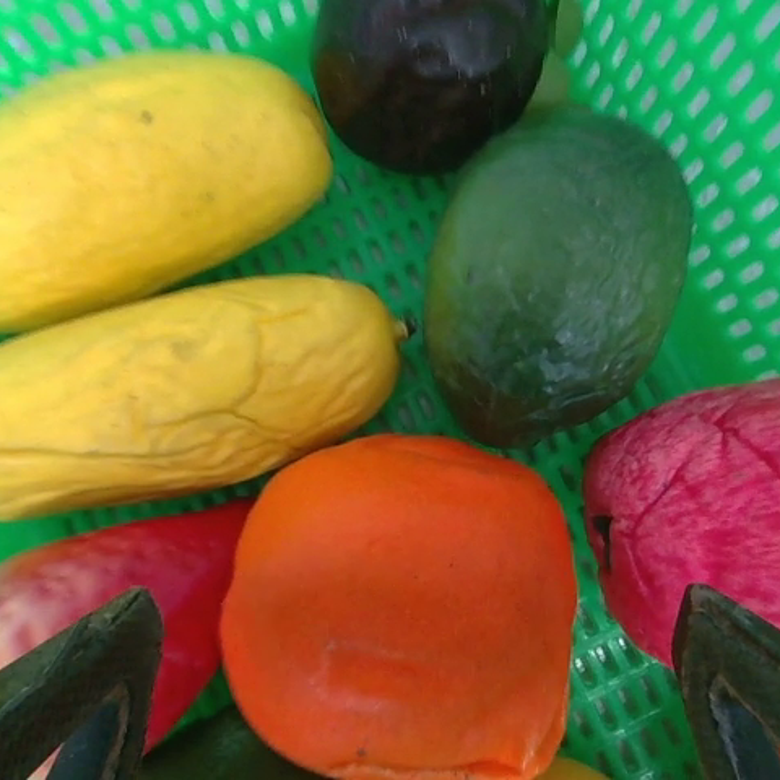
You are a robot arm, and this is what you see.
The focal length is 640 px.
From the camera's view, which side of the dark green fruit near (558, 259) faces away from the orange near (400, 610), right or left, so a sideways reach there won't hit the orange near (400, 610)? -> Right
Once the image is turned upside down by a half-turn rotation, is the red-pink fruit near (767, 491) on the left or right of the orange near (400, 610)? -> Left
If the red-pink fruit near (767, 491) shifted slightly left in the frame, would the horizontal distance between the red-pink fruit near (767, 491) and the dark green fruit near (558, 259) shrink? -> Yes
